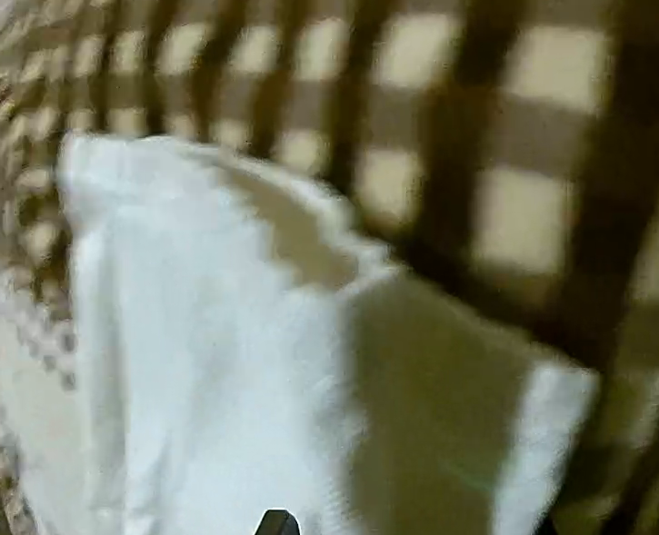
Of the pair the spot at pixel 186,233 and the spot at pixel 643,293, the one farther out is the spot at pixel 186,233.
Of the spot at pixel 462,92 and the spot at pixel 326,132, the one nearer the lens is the spot at pixel 462,92.
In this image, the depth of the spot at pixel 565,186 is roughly 88 mm.
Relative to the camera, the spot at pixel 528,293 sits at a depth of 95 mm.
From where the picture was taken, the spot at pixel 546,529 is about 89 mm away.
